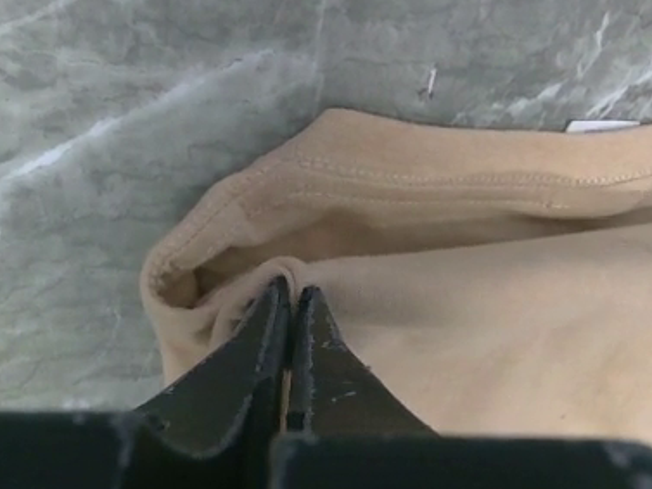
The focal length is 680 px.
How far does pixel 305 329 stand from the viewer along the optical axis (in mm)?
116

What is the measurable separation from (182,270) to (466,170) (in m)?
0.09

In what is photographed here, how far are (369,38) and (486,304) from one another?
0.277 ft

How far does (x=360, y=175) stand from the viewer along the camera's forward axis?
0.596 ft

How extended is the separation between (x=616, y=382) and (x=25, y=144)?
0.21m

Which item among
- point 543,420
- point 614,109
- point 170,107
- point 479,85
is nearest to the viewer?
point 170,107

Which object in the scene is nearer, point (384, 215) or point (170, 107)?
point (170, 107)

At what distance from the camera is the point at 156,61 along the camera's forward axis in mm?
157

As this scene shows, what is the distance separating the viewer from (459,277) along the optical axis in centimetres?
19.4

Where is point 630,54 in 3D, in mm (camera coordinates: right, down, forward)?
(94, -59, 206)

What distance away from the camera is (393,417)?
0.08 metres

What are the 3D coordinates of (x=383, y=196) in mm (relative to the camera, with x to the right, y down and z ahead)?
(16, -13, 187)

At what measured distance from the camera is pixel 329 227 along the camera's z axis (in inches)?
7.35

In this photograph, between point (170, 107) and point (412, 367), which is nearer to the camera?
point (170, 107)

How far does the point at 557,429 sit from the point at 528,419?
0.02 meters

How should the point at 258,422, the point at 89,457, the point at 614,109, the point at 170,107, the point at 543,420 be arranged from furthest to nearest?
the point at 543,420
the point at 614,109
the point at 170,107
the point at 258,422
the point at 89,457

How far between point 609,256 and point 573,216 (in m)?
0.02

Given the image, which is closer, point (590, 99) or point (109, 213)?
point (109, 213)

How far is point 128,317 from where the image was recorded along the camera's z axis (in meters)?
0.18

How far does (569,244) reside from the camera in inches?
8.30

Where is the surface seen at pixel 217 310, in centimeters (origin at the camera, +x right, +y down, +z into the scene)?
(-2.6, 1.6, 16.5)

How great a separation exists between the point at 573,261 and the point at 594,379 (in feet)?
0.20

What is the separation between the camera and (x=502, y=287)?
0.20m
